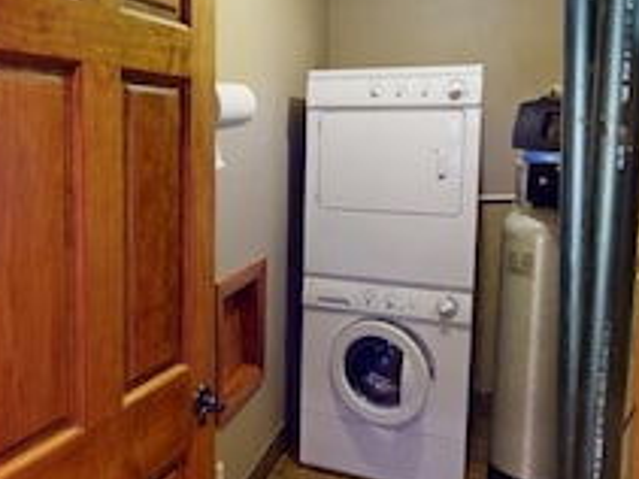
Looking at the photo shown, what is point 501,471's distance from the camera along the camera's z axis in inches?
115

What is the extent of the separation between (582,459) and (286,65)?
6.15 ft

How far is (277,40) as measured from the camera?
9.08ft

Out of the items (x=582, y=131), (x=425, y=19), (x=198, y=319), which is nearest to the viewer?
(x=198, y=319)

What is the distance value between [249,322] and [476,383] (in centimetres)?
148

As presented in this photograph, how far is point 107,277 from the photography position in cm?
111

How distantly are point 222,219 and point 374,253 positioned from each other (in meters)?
0.80

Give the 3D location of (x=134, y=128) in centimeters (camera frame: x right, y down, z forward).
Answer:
(-35, -21, 116)

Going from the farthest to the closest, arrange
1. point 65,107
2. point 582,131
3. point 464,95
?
point 464,95, point 582,131, point 65,107

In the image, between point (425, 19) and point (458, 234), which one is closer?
point (458, 234)

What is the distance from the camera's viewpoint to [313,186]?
2916mm

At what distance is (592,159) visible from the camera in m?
1.73

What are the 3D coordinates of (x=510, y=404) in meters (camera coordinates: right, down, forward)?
(0.69, 0.63, 2.87)

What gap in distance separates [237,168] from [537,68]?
179 cm

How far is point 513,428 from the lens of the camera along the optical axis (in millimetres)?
2865

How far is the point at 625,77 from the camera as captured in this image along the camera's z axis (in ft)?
4.93

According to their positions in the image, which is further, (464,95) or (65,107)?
(464,95)

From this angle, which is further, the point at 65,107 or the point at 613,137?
the point at 613,137

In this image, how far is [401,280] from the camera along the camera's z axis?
288 centimetres

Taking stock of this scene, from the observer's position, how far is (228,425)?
8.38ft

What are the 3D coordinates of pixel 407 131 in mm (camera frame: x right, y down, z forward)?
(314, -452, 2771)

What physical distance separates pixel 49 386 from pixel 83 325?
109 millimetres

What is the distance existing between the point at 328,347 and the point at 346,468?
21.3 inches
